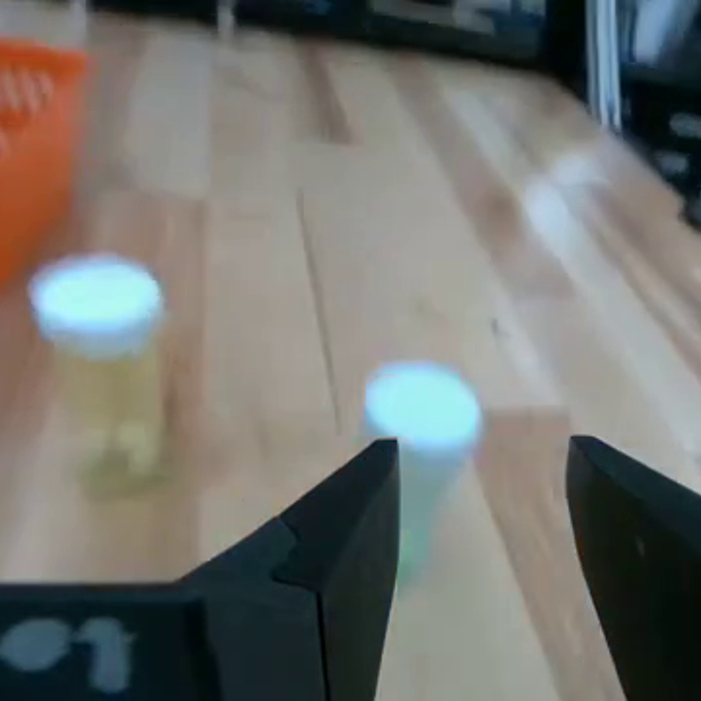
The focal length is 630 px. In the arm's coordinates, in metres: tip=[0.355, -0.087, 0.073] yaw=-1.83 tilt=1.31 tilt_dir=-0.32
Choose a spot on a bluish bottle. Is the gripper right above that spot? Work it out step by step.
Bluish bottle: at (425, 439)
Going straight down, the gripper lands at: (405, 688)
Offset right in the image ~ -0.009 m (as if seen from straight overhead; perspective puts the point's pixel right of the landing spot)
Offset up in the image ~ 0.021 m
Image right, in the arm's axes = (cos(yaw), sin(yaw)) = (cos(-1.83), sin(-1.83)) = (-0.256, -0.967)
Image up, in the arm's axes = (-sin(yaw), cos(yaw)) = (0.967, -0.256)
Move = offset right * image right + offset up * image up = -0.009 * (-0.256, -0.967) + 0.021 * (0.967, -0.256) = (0.023, 0.003) m
New position = tip + move = (0.355, -0.087) + (0.023, 0.003) = (0.378, -0.084) m
Distance to move = sqrt(0.023**2 + 0.003**2) = 0.023 m
Lined up (within 0.02 m)? 0.023 >= 0.02, so no
